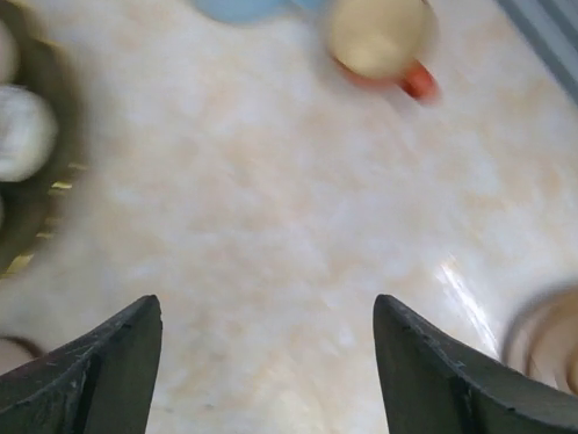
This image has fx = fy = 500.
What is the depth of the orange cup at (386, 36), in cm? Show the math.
Physical size ≈ 6.3 cm
Opposite edges: (325, 39), (432, 35)
Apparent size = √((432 - 325)² + (39 - 35)²) = 107 px
Depth = focal length × physical size / apparent size = 500 × 6.3 / 107 = 29.4 cm
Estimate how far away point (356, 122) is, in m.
0.351
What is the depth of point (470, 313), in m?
0.323
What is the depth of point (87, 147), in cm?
38.7
